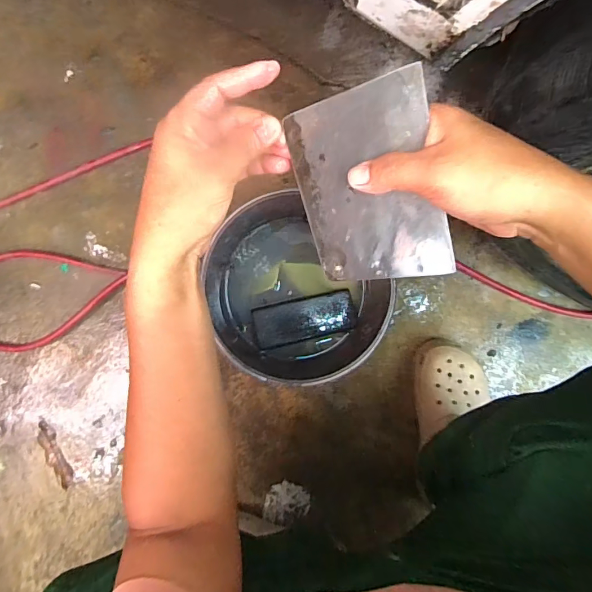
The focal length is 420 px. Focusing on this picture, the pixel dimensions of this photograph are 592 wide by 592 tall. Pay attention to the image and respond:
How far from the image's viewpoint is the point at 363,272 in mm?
331

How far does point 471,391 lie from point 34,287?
0.743 meters

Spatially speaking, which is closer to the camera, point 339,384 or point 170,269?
point 170,269

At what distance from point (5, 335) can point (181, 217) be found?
0.599 meters

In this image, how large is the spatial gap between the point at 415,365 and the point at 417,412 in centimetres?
7.9

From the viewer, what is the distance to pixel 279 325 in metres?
0.593

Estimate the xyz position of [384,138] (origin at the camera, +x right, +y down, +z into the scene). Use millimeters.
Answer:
(59, -105, 282)

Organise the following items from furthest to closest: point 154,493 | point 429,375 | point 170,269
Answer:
point 429,375 → point 154,493 → point 170,269

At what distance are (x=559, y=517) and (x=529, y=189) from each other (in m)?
0.253

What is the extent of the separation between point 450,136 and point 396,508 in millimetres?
689

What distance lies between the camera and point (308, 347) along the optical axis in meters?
0.590

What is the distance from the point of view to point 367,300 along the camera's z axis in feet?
1.946

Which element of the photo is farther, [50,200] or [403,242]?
[50,200]

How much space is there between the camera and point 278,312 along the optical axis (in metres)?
0.597

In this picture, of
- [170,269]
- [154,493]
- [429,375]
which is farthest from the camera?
[429,375]

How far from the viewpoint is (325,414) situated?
2.400ft

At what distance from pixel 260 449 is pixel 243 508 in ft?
0.341

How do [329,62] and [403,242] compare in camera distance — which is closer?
[403,242]

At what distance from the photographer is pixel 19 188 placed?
2.356ft

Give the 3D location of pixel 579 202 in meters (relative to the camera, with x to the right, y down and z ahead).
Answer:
(0.163, -0.054, 0.242)

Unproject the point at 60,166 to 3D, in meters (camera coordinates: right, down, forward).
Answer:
(-0.399, -0.219, 0.714)

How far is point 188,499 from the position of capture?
0.345 meters

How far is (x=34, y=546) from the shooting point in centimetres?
74.2
